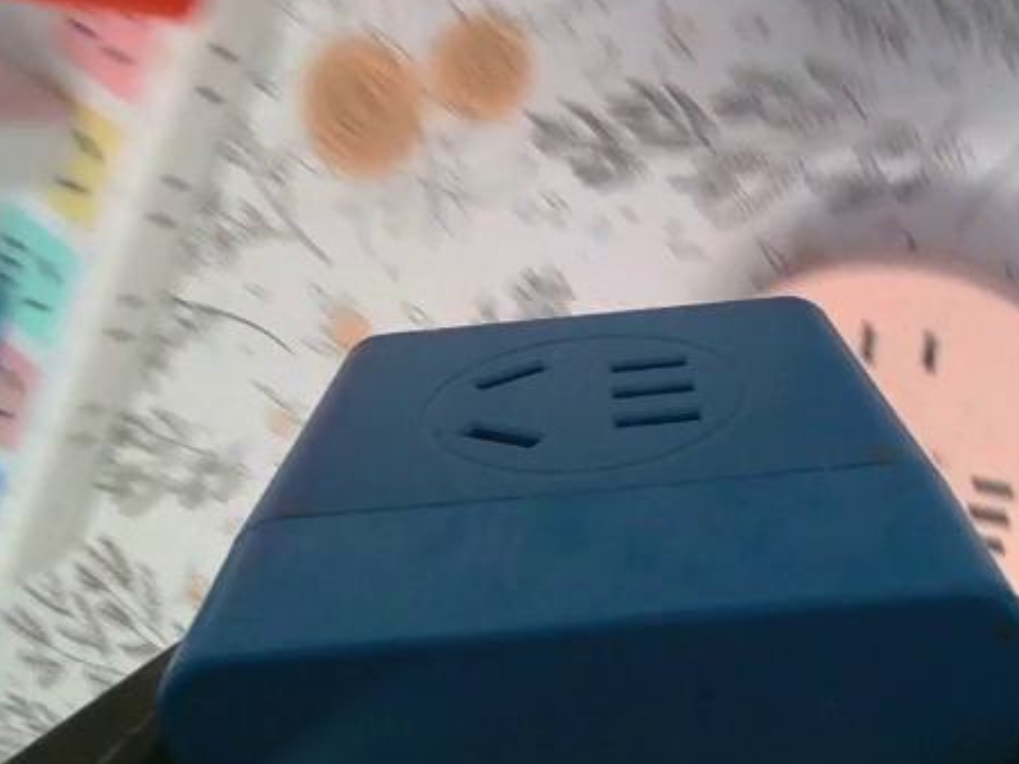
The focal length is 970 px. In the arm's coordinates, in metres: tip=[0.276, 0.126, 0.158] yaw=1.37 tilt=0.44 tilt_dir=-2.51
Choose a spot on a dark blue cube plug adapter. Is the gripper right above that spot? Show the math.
Dark blue cube plug adapter: at (599, 573)
Going straight down, the gripper lands at: (846, 354)
Offset right in the picture ≈ 0.005 m (measured in the arm's xy plane; from this camera angle, the point appears left of the landing spot)
Offset up in the picture ≈ 0.019 m (measured in the arm's xy plane; from this camera angle, the point appears below the landing spot)
Picture right, in the arm's axes = (cos(yaw), sin(yaw)) = (cos(1.37), sin(1.37)) = (0.199, 0.980)
Picture up, in the arm's axes = (-sin(yaw), cos(yaw)) = (-0.980, 0.199)
Move = offset right * picture right + offset up * picture up = 0.005 * (0.199, 0.980) + 0.019 * (-0.980, 0.199) = (-0.018, 0.009) m
Goal = tip + move = (0.276, 0.126) + (-0.018, 0.009) = (0.258, 0.135) m
Distance to move = sqrt((-0.018)^2 + 0.009^2) = 0.02012 m
Lined up (within 0.02 m)? 0.02012 >= 0.02, so no
